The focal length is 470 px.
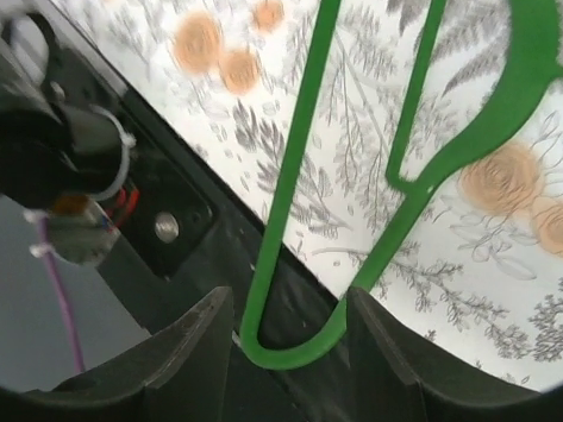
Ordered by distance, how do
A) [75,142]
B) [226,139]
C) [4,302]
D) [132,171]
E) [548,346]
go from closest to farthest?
[548,346] < [75,142] < [226,139] < [132,171] < [4,302]

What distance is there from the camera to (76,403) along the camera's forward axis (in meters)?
0.043

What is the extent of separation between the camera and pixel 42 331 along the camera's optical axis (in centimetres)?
40.1

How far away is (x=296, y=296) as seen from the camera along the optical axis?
298mm

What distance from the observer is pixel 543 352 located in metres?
0.235

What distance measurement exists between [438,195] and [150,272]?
212 mm

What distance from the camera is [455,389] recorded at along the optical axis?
0.225 feet

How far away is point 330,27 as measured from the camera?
288 millimetres

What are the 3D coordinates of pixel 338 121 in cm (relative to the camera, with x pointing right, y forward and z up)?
(3.5, 28.5, 5.4)

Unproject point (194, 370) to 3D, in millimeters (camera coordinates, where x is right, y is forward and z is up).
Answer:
(-17, 90, -31)

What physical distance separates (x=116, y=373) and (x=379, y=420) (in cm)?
5.0

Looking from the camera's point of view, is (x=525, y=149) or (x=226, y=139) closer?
(x=525, y=149)

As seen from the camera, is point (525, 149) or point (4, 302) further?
point (4, 302)

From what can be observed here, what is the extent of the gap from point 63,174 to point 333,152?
162mm

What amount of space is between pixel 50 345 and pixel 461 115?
368mm

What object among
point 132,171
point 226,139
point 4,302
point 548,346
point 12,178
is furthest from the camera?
point 4,302

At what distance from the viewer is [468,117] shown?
0.253 metres

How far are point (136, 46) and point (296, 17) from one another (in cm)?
13.0

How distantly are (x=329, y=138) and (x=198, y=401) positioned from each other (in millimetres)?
217

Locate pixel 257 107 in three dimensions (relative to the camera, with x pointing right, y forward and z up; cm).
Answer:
(-1.5, 30.9, 6.7)

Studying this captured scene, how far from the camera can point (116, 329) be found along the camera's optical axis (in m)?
0.364

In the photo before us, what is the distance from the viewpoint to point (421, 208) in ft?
0.858

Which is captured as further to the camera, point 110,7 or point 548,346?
point 110,7
